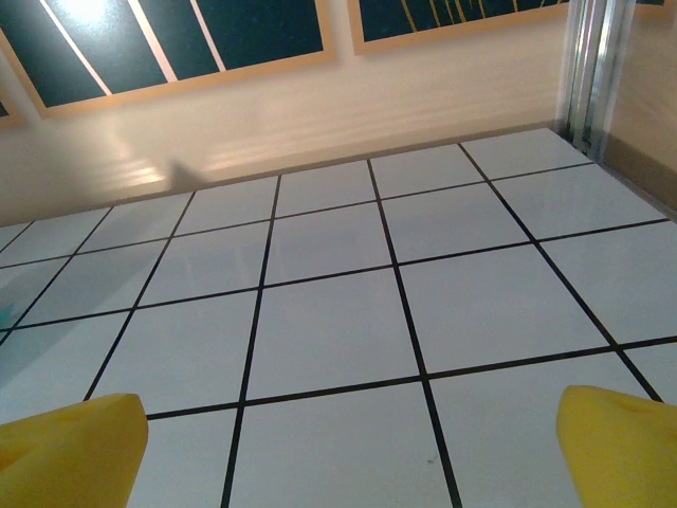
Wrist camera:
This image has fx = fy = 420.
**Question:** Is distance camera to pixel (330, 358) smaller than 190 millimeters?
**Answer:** No

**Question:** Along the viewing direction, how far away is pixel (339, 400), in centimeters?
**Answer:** Close to 21.9 centimeters.

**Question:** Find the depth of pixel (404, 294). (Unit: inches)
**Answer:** 10.9 inches, roughly.

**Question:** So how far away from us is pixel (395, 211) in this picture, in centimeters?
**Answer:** 36.5 centimeters from the camera.

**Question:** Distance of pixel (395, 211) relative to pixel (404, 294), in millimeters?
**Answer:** Roughly 110 millimeters.

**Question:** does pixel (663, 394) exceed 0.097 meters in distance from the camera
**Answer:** Yes

